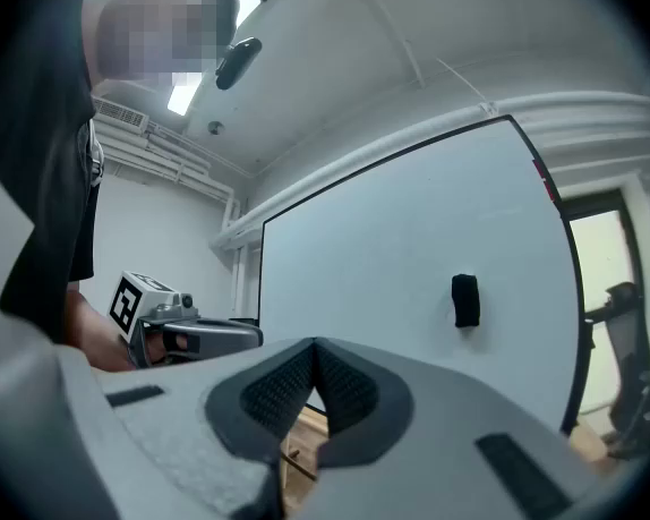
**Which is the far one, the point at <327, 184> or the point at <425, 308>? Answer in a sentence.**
Depth comparison of the point at <327, 184> and the point at <425, 308>: the farther is the point at <327, 184>.

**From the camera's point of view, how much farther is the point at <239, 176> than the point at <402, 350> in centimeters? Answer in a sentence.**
Relative to the point at <402, 350>, the point at <239, 176> is further back by 194.7cm.

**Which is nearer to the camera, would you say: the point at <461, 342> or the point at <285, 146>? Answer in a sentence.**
Measured from the camera, the closer of the point at <461, 342> and the point at <285, 146> is the point at <461, 342>.

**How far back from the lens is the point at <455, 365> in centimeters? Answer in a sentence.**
The distance between the camera and the point at <455, 365> comes out to 32.4cm.

